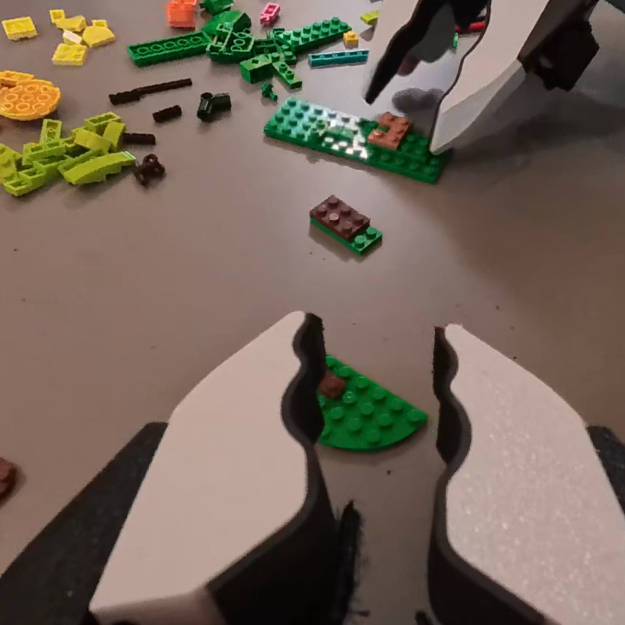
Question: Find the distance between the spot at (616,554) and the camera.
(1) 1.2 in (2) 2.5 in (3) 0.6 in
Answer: (2) 2.5 in

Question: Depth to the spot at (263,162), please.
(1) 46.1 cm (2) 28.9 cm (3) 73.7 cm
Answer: (2) 28.9 cm

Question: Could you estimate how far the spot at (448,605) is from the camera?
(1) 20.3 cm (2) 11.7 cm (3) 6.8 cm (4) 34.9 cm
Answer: (3) 6.8 cm

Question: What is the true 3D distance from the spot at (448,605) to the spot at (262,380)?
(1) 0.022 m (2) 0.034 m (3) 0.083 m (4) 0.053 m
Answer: (4) 0.053 m

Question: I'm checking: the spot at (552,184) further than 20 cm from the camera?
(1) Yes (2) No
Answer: (1) Yes

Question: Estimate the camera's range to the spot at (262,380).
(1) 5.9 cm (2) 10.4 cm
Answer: (2) 10.4 cm

